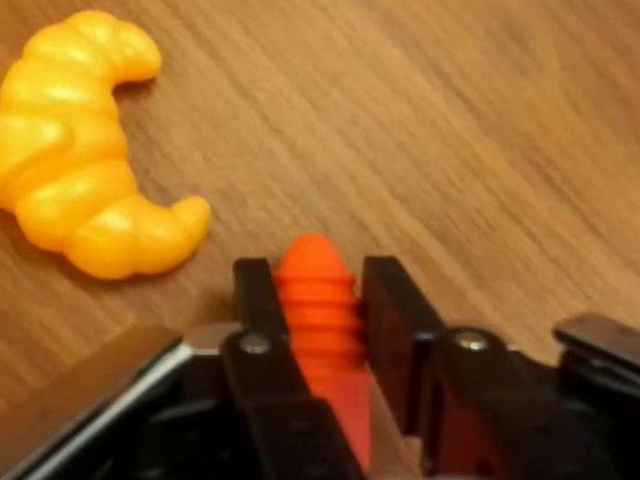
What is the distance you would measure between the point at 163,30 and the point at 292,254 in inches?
2.85

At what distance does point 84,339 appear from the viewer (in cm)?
17.6

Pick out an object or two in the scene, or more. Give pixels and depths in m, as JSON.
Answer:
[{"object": "curved croissant", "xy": [71, 153], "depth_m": 0.163}]

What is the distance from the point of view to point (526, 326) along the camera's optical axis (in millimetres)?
202

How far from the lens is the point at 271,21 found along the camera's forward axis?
0.203 meters

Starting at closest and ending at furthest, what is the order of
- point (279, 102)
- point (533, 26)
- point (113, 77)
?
1. point (113, 77)
2. point (279, 102)
3. point (533, 26)

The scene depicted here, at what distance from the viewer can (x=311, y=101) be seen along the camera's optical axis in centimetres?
20.1

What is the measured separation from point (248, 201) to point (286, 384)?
0.085 meters

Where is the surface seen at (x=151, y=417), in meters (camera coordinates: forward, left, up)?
(0.106, 0.024, -0.025)

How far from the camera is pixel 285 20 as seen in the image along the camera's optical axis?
0.204m

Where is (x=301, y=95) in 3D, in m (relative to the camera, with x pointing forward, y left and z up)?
(0.201, 0.005, 0.038)

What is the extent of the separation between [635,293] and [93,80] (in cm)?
14.5

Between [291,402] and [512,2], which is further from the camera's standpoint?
[512,2]

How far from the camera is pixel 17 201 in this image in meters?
0.163

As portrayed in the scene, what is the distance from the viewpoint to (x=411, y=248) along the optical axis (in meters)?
0.199

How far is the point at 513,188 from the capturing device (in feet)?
0.685

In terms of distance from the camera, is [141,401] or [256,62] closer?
[141,401]

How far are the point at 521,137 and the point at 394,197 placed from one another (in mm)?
39
